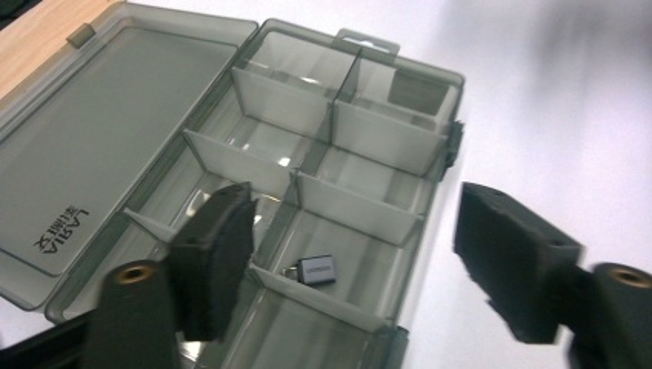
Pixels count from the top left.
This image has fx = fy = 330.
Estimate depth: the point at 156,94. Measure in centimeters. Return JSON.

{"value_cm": 23}

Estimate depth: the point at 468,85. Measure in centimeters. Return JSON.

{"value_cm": 25}

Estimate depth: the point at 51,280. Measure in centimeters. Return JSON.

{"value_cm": 16}

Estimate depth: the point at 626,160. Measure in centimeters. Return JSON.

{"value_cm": 22}

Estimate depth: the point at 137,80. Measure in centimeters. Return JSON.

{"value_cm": 24}

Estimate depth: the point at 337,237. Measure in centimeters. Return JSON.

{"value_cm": 19}

